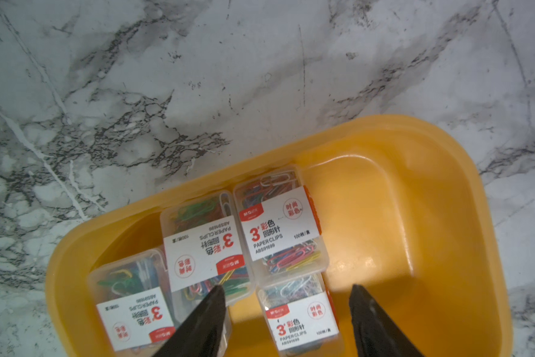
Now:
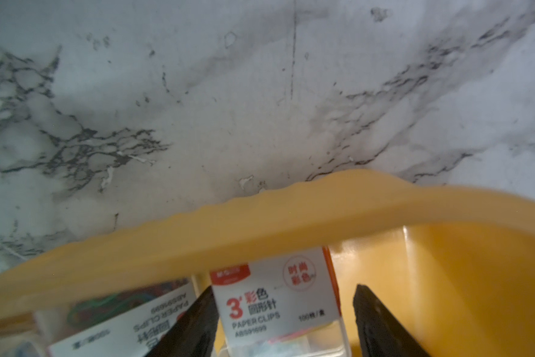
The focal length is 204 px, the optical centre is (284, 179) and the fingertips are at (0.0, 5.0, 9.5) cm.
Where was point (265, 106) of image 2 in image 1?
[289, 112]
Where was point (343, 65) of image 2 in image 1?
[333, 84]
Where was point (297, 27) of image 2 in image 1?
[305, 66]
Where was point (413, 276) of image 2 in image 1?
[398, 211]
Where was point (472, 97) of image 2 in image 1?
[415, 95]
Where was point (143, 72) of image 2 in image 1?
[218, 99]
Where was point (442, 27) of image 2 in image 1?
[388, 58]
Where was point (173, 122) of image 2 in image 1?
[233, 127]
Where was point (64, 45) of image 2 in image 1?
[175, 89]
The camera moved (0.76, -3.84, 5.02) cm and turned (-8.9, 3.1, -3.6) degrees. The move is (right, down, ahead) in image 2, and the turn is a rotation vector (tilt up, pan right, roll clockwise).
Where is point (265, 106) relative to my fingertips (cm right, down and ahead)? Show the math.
Match in image 1: (289, 112)
Lens distortion: small
Corrected for the turn = (289, 112) rotated by (8.9, -3.1, 3.6) degrees = (283, 75)
Disparity in y = 75 − 106 = -31 px
Pixels from centre = 75 − 179 = -104 px
Depth = (focal length × move down − pixels from centre × move ahead) / disparity = (204 × (-3.84) − (-104) × 5.02) / (-31) = (-783.36 − (-522.08)) / (-31) = -261.28 / (-31) = 8.4 cm
Right of the camera ≈ -0.8 cm
Down from the camera ≈ -2.8 cm
Offset = (right, down, depth) − fingertips = (-0.8, -2.8, 8.4) − (0.0, 5.0, 9.5) = (-0.8, -7.8, -1.1) cm
Between the fingers? no
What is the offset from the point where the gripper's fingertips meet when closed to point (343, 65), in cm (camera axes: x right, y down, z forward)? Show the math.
Match in image 1: (333, 84)
Lens distortion: small, but non-square pixels can throw off triangulation
Estimated depth ≈ 8.5 cm
Right of the camera ≈ 2.5 cm
Down from the camera ≈ -4.5 cm
Offset = (right, down, depth) − fingertips = (2.5, -4.5, 8.5) − (0.0, 5.0, 9.5) = (2.5, -9.5, -1.0) cm
Between the fingers? no
